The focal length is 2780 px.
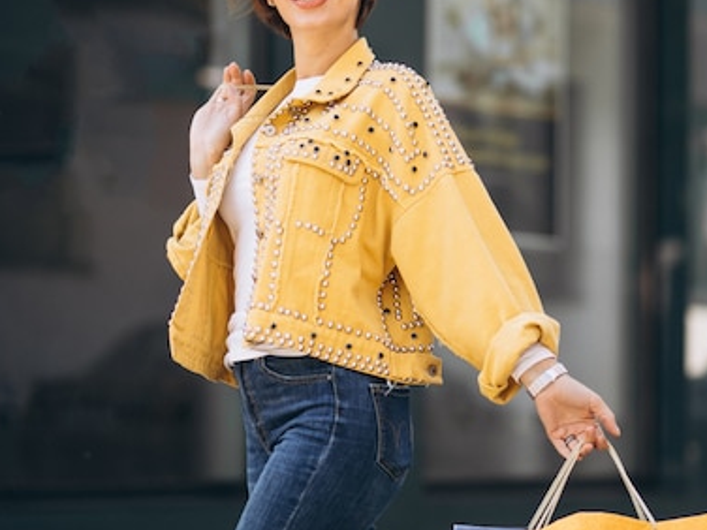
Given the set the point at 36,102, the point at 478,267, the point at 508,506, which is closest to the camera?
the point at 478,267

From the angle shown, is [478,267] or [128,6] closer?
[478,267]

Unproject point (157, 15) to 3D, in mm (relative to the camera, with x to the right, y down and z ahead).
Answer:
(-896, -1136, 12681)

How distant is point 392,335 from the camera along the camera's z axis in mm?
4652

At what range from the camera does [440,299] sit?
14.7 ft

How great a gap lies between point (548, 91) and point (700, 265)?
63.4 inches

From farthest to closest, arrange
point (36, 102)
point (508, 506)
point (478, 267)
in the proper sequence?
point (508, 506) > point (36, 102) > point (478, 267)

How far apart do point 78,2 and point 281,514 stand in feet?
26.1

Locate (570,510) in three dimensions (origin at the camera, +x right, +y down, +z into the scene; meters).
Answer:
(1.20, 1.36, 15.39)

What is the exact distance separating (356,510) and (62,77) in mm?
7762

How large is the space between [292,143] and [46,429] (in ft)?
24.1

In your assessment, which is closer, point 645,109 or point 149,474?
point 149,474

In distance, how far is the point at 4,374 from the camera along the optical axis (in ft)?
38.3

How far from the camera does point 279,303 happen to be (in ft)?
14.9

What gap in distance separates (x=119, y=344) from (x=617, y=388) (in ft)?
14.9

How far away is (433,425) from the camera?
14319mm

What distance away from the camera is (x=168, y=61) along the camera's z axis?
41.7ft

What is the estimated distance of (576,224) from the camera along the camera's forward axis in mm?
15708

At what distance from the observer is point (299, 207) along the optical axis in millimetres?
4604

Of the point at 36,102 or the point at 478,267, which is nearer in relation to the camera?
the point at 478,267

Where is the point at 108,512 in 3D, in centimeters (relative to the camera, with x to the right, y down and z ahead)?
(-105, 106, 1194)

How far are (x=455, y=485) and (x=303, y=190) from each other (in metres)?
10.1

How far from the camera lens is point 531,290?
4.58m
